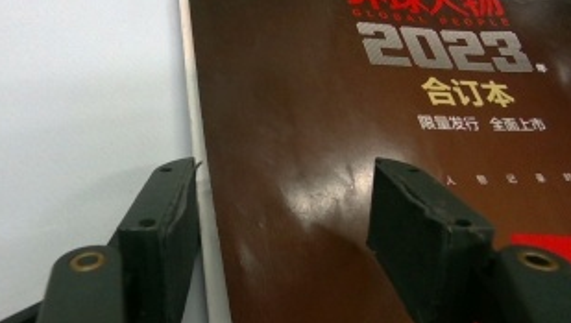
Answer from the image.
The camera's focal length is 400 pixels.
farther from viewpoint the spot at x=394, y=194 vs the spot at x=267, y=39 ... spot at x=267, y=39
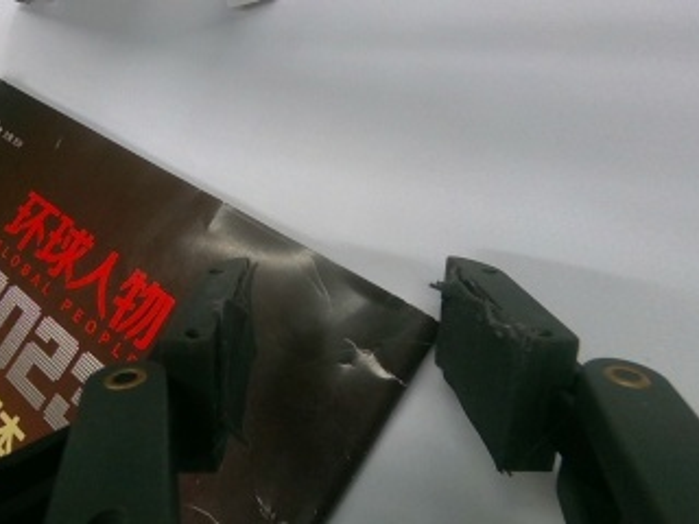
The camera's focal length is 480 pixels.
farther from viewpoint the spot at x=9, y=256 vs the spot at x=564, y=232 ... spot at x=9, y=256
